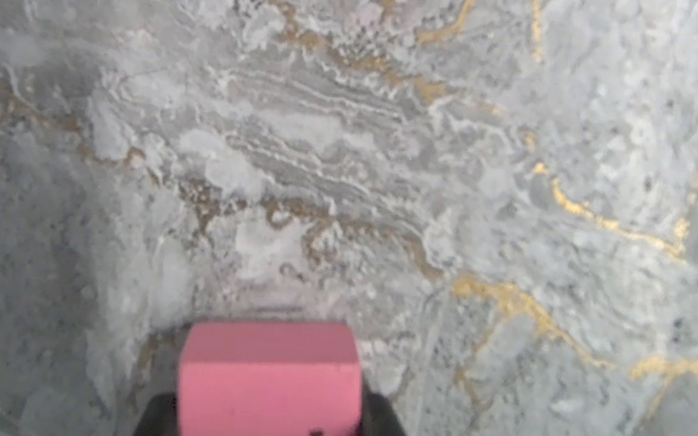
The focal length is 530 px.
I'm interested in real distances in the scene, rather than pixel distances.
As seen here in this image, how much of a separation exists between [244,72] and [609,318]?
0.073 metres

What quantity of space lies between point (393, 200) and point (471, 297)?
0.021 meters

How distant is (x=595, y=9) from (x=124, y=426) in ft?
0.354

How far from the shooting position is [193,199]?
0.093 m

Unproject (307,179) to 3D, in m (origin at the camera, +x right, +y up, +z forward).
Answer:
(-0.008, 0.007, 0.093)

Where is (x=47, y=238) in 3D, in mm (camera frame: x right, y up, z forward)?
(-56, -4, 94)

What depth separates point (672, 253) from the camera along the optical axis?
0.321ft

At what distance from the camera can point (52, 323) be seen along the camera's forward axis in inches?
3.86

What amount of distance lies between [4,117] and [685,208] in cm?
11.8

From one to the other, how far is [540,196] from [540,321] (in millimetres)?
20

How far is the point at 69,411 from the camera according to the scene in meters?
0.102

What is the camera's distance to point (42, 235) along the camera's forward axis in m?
0.094

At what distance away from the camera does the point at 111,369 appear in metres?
0.100

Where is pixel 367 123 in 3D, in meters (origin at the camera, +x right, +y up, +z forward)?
(0.003, 0.016, 0.091)

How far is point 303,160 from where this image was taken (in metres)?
0.092

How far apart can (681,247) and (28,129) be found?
114 mm

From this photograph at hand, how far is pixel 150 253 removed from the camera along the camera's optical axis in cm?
9.6

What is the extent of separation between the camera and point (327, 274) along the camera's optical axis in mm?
97
